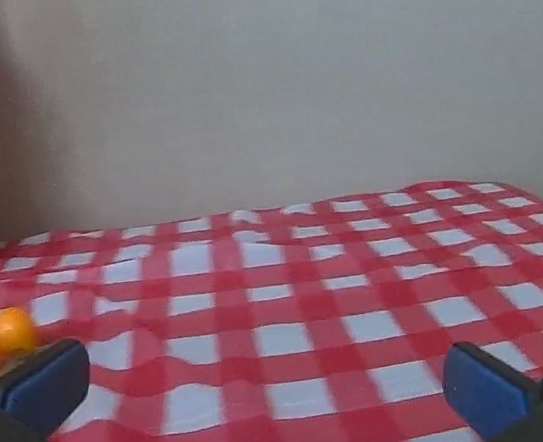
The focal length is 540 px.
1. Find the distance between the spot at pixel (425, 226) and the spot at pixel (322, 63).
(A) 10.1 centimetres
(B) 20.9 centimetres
(B) 20.9 centimetres
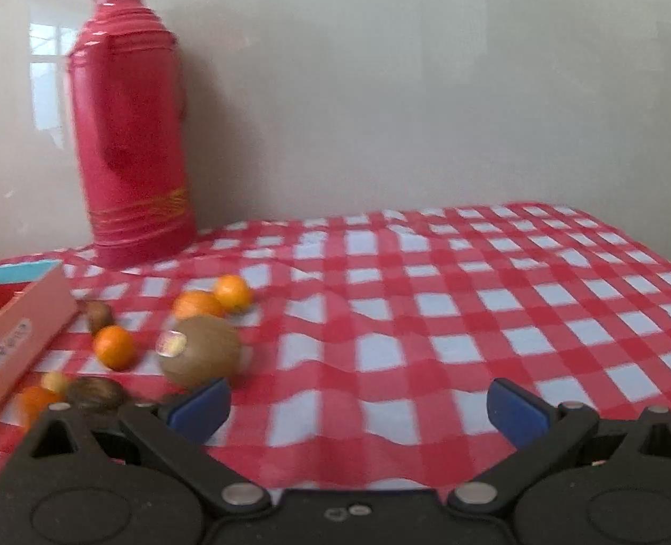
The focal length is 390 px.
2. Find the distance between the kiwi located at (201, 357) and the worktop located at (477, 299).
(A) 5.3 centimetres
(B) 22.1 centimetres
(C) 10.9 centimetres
(B) 22.1 centimetres
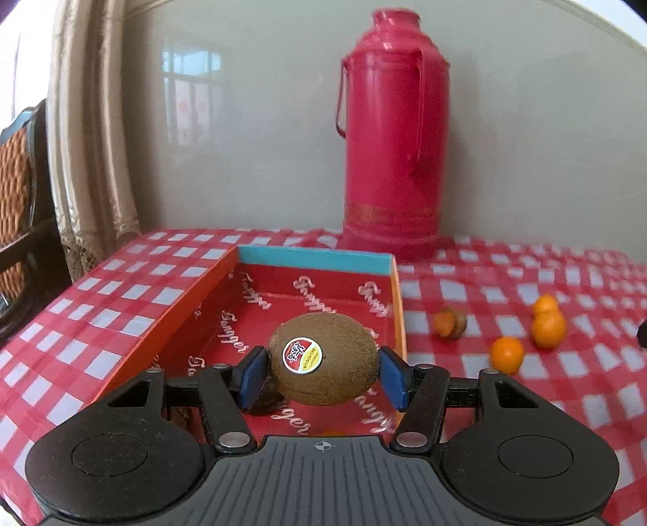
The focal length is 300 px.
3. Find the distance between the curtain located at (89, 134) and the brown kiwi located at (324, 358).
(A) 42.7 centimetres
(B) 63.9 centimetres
(B) 63.9 centimetres
